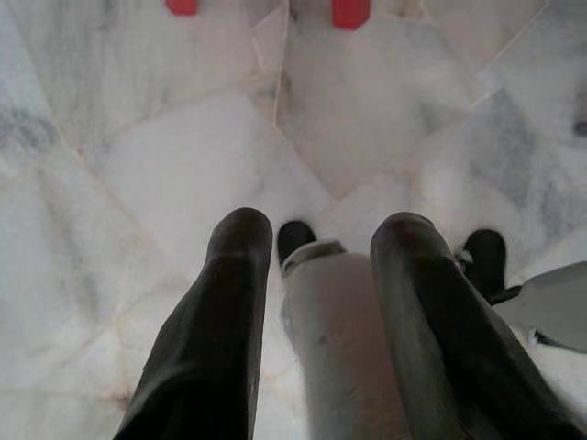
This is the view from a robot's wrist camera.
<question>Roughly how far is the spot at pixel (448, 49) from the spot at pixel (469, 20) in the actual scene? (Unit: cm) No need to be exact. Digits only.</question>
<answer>6</answer>
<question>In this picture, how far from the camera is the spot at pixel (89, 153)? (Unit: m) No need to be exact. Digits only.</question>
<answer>0.64</answer>
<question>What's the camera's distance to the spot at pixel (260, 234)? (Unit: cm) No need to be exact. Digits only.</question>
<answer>11</answer>
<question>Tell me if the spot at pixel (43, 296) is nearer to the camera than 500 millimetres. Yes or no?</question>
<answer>no</answer>
